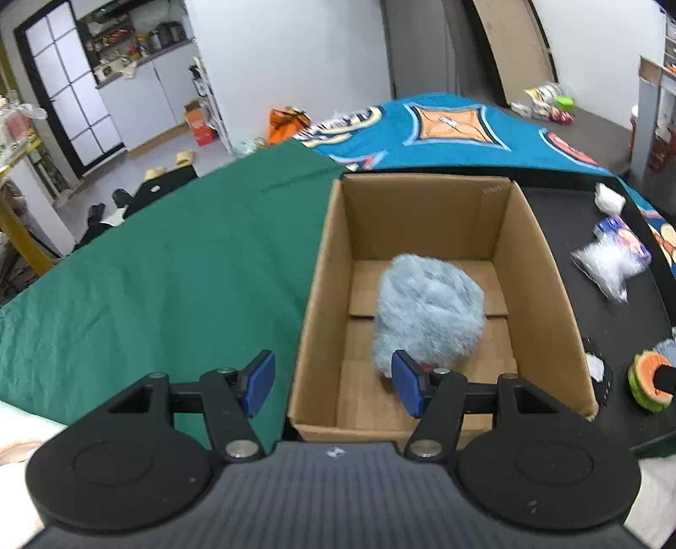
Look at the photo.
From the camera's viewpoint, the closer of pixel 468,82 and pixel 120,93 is pixel 468,82.
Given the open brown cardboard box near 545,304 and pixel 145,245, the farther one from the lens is pixel 145,245.
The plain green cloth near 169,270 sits 387 mm from the camera.
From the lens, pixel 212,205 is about 467 mm away.
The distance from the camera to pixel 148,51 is 1729 mm.
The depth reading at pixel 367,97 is 1515 mm.
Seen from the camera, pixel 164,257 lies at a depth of 408 mm.
